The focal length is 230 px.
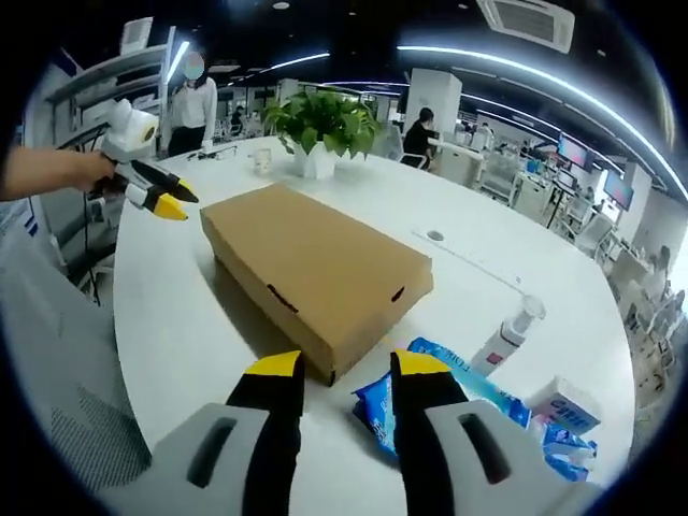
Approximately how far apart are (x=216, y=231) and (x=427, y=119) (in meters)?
3.03

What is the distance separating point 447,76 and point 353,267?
5791 millimetres

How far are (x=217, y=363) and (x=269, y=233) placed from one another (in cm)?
16.2

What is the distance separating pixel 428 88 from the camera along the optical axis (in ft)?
13.12

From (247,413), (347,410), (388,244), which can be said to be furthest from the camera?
(388,244)

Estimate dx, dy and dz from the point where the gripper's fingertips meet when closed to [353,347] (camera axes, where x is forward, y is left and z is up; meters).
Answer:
(0.041, 0.005, -0.018)

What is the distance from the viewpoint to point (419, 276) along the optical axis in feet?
0.71

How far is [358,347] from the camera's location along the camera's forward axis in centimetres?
17.7

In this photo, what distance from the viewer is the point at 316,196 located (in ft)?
1.93

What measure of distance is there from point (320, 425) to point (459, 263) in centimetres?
36.2

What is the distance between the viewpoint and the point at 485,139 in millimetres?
3970

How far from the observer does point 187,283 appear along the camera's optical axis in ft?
0.95

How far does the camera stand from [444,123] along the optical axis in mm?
4215

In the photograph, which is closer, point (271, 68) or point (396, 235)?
point (396, 235)

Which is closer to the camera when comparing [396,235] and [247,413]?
[247,413]

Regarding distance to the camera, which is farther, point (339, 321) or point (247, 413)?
point (339, 321)

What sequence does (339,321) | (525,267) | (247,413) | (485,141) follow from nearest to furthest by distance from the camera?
(247,413) < (339,321) < (525,267) < (485,141)

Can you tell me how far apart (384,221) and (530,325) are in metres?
0.39

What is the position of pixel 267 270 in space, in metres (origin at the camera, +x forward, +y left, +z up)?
(0.199, 0.071, -0.015)

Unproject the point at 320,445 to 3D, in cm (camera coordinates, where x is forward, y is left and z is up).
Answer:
(14.8, 2.2, -17.2)

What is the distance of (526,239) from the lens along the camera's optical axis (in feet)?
1.78

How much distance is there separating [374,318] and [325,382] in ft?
0.32

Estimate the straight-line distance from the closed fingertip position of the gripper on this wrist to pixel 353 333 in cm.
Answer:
3.1

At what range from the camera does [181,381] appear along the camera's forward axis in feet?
0.56

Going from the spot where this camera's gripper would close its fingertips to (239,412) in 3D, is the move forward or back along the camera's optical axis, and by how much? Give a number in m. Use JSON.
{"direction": "back", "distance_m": 0.075}

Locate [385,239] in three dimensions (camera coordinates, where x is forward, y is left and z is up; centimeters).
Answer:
(25.4, -4.6, 1.7)

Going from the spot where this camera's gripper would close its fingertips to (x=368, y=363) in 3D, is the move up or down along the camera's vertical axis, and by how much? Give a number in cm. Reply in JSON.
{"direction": "down", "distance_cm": 6.4}
